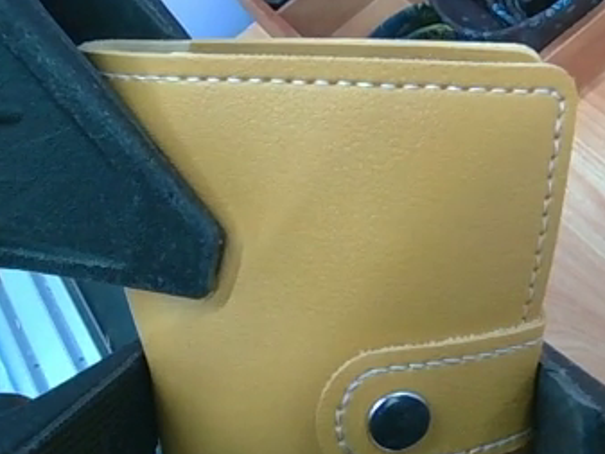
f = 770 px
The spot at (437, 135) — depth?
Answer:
0.100 m
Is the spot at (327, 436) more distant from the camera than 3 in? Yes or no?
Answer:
Yes
